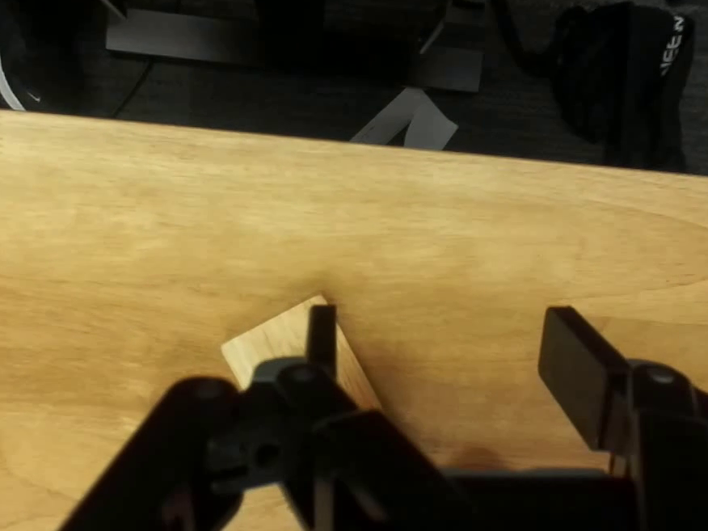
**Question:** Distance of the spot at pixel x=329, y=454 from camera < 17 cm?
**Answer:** Yes.

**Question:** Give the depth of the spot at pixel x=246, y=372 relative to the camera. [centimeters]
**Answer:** 27 cm.

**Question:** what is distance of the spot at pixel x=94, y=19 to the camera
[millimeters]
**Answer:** 956 mm.

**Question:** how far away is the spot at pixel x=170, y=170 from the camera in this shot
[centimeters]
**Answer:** 27 cm.

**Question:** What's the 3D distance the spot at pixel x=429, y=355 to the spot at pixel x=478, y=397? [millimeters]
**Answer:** 33 mm.

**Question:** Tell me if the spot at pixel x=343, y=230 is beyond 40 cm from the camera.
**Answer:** No.

